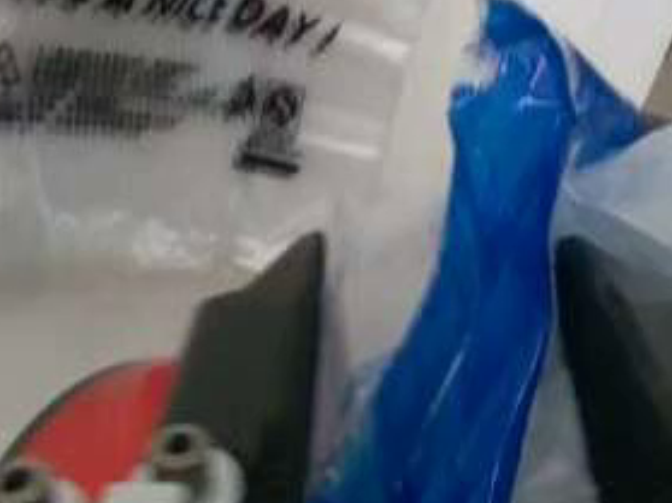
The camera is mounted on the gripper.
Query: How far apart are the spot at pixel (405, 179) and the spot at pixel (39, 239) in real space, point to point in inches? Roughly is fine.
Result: 11 inches
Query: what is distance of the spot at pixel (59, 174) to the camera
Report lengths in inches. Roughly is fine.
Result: 16 inches
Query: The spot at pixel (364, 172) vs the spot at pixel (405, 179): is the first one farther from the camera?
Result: no
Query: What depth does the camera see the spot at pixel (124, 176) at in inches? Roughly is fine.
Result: 17 inches
